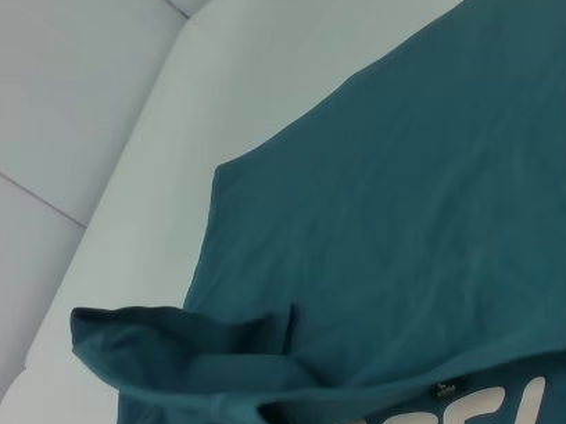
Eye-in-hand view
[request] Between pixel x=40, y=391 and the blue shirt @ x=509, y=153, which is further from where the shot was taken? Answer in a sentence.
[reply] Depth comparison of the blue shirt @ x=509, y=153 and pixel x=40, y=391: the farther is pixel x=40, y=391.
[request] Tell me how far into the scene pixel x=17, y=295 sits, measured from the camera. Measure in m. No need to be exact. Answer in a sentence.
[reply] Pixel x=17, y=295 is at a depth of 1.01 m.
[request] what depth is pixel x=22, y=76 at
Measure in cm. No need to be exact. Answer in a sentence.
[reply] Measured from the camera, pixel x=22, y=76 is 109 cm away.
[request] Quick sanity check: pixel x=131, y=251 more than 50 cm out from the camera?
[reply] yep
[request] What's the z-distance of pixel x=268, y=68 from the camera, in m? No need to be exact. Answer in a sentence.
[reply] The depth of pixel x=268, y=68 is 0.88 m.
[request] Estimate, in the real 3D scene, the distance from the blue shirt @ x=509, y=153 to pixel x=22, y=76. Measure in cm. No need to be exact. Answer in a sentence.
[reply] The Euclidean distance from the blue shirt @ x=509, y=153 to pixel x=22, y=76 measures 78 cm.
